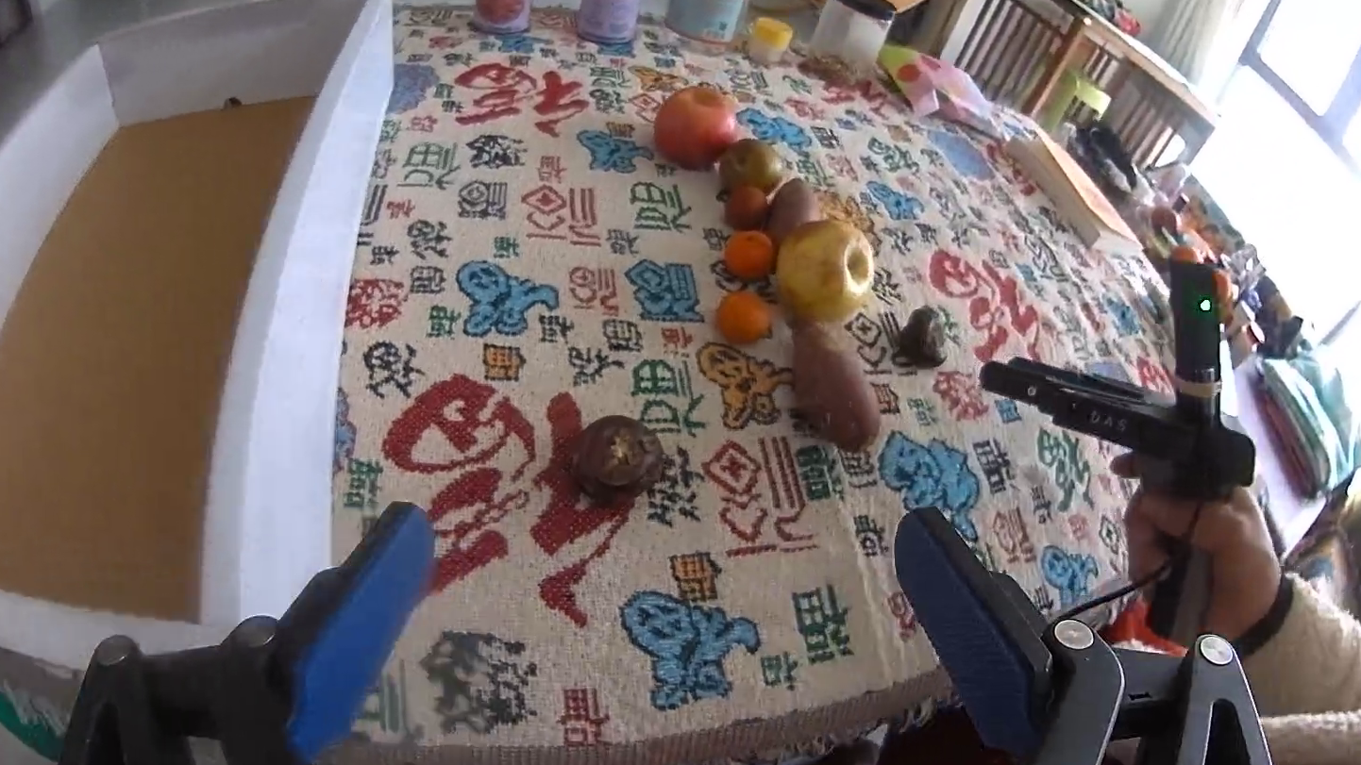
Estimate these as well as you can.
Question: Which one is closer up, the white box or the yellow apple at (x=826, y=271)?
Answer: the white box

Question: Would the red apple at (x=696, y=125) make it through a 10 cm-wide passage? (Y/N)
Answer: Y

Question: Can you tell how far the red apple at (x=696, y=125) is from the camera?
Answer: 41 cm

